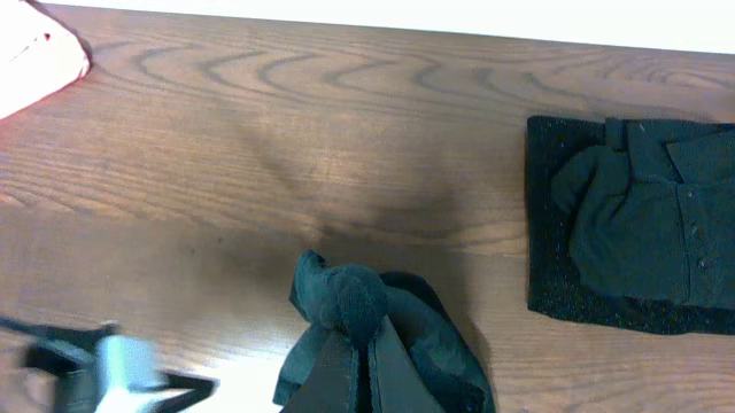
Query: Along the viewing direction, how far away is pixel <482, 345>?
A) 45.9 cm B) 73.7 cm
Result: A)
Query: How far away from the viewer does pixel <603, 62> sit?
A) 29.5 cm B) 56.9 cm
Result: B)
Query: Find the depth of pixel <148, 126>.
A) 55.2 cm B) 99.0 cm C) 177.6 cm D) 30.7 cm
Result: A)
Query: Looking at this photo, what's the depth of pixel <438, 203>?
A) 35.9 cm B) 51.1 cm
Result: B)
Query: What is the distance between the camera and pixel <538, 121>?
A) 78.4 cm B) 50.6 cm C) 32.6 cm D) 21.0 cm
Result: B)
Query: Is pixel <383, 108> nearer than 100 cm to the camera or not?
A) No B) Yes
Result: B)
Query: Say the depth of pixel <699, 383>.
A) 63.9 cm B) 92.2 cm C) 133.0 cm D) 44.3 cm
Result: D)
